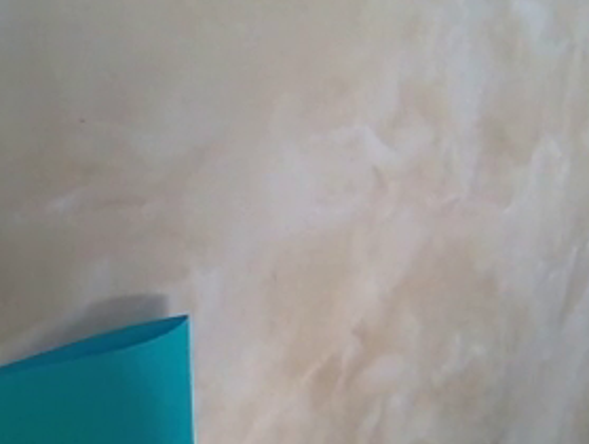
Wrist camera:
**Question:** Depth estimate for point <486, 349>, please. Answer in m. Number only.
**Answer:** 0.186

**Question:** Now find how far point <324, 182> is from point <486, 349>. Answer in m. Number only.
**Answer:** 0.078

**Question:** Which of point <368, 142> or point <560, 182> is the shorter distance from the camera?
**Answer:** point <368, 142>

